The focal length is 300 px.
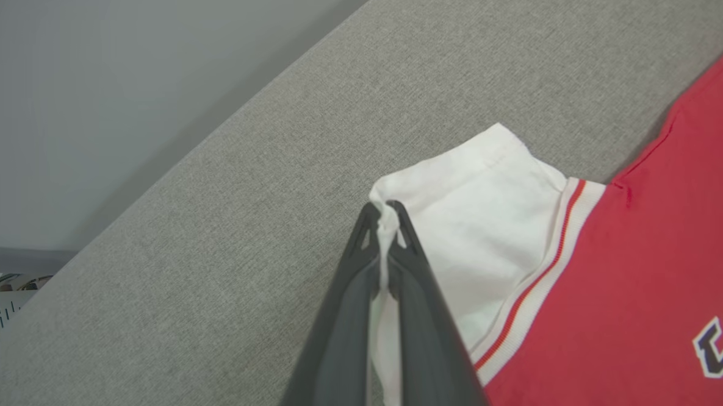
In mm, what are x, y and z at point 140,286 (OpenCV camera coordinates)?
(-141, 54, 192)

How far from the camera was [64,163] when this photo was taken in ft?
1.191

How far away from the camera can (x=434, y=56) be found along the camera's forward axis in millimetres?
198

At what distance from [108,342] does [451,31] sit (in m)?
0.306

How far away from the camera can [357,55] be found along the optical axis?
21.4 centimetres

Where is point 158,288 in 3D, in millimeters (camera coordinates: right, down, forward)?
(-127, 54, 189)

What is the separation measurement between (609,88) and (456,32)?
0.104 metres

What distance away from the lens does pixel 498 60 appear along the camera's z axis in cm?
18.7

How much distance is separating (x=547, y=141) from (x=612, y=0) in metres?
0.125

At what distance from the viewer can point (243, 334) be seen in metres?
0.171

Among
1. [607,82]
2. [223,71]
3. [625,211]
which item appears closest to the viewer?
[625,211]

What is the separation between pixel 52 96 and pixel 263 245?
315 millimetres

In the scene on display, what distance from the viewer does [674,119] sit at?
15.7cm

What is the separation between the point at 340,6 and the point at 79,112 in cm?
34.8

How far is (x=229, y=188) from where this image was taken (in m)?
0.200

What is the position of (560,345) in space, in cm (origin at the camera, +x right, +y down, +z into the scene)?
(9.9, 7.1, 14.4)

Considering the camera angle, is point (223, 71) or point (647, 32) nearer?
point (647, 32)

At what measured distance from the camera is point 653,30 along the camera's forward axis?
0.175 m

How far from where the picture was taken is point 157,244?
0.200 m

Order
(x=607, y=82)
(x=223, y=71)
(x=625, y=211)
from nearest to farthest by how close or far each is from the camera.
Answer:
(x=625, y=211) → (x=607, y=82) → (x=223, y=71)

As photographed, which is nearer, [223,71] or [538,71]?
[538,71]

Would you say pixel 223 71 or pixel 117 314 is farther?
pixel 223 71

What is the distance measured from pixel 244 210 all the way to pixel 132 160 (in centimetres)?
34.9
